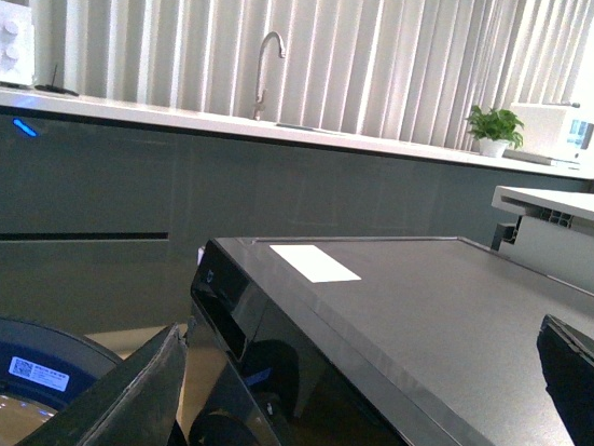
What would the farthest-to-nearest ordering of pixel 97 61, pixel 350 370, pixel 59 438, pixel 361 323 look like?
pixel 97 61 → pixel 361 323 → pixel 350 370 → pixel 59 438

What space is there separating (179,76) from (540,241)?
5.244 feet

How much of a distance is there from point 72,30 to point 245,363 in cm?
164.1

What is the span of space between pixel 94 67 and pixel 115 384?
1.885 m

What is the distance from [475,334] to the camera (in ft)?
1.409

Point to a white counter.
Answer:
(134, 110)

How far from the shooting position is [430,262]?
639 mm

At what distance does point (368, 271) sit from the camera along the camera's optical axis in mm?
549

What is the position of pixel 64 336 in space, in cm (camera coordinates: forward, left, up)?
(47.2, 25.3, -12.3)

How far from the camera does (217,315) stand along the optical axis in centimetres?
50.3

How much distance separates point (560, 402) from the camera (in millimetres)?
89

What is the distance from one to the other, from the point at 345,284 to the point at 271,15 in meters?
1.819

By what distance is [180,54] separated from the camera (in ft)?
5.955

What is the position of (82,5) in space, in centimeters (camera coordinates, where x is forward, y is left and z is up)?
(161.9, 78.7, 79.7)

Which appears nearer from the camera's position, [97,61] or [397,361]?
[397,361]

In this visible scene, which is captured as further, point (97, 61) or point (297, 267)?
point (97, 61)

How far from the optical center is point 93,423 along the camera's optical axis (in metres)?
0.070

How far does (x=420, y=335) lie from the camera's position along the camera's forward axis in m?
0.407
